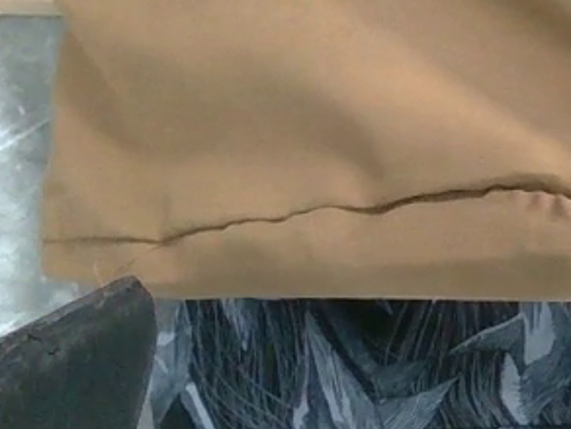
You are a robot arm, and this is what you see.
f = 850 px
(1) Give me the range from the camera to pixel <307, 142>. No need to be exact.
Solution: 24 cm
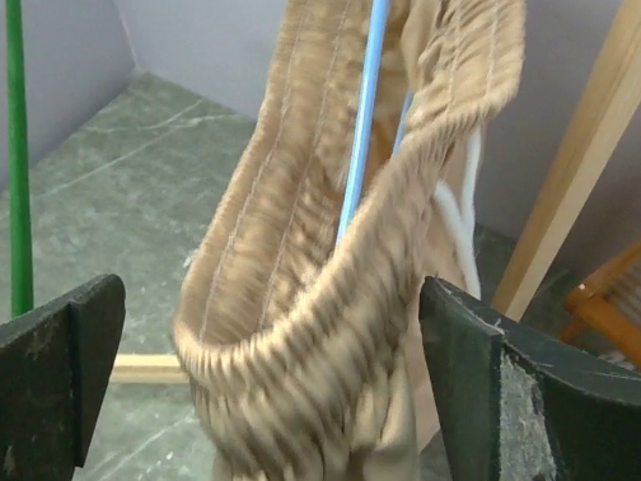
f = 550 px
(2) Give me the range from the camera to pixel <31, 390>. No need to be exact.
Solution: 9 cm
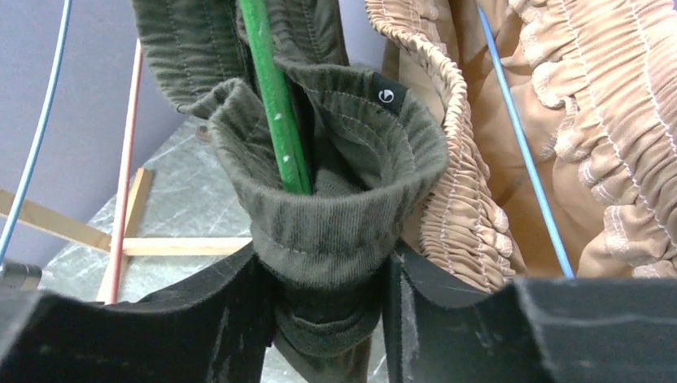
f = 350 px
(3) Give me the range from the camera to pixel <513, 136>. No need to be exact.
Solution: 18 cm
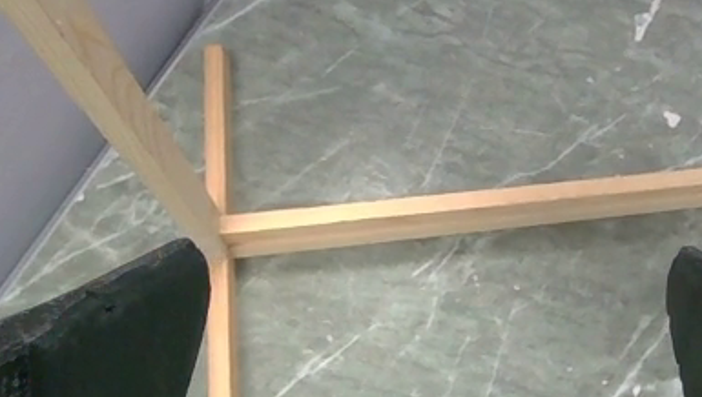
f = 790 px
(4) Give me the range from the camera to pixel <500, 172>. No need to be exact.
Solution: 52 cm
